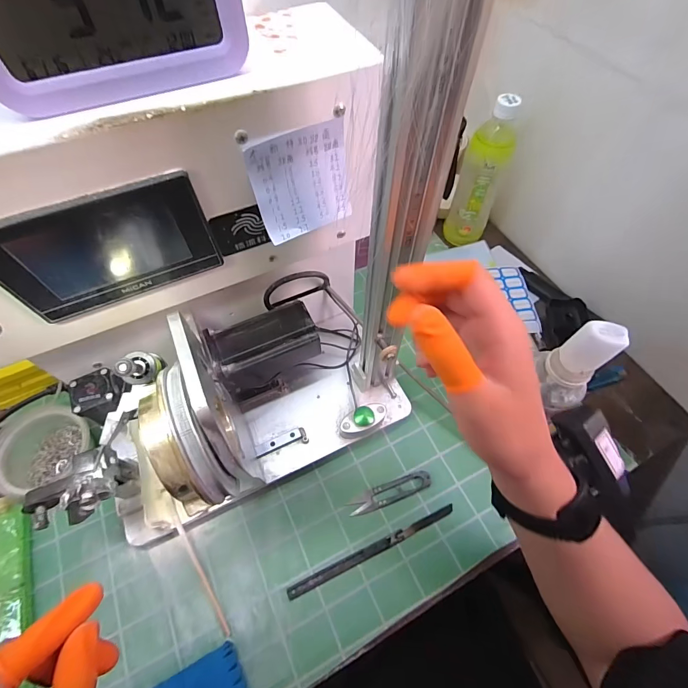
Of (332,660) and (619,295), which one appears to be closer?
(332,660)

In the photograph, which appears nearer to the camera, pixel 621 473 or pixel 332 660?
pixel 621 473

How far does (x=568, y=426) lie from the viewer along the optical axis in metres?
0.278

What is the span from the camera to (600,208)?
1.580ft

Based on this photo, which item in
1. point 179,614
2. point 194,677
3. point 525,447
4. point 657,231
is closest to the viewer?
point 525,447

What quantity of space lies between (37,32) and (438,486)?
480 mm

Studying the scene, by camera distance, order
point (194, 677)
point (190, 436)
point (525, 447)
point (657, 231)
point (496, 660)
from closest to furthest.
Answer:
1. point (525, 447)
2. point (190, 436)
3. point (194, 677)
4. point (657, 231)
5. point (496, 660)

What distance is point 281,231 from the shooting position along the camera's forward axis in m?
0.286

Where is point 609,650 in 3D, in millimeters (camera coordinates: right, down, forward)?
(202, 234, 278)

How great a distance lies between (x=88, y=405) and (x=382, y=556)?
0.342 meters

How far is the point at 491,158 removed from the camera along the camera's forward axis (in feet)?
1.575

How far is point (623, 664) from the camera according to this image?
27.0 centimetres

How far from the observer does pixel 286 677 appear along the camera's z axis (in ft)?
1.130

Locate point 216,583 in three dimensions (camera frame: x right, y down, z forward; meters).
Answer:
(-0.134, 0.252, 0.383)

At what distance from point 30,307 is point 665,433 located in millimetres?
669

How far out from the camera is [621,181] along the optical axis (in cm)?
44.6

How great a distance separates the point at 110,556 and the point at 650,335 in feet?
2.320

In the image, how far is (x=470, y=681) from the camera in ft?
1.589

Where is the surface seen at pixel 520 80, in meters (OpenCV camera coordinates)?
(0.237, -0.355, 0.491)

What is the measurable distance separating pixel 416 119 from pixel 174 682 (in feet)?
1.562

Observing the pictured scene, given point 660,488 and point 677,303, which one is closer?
point 677,303

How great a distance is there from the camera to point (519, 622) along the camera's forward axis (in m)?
0.490

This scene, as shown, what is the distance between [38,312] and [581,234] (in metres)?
0.629
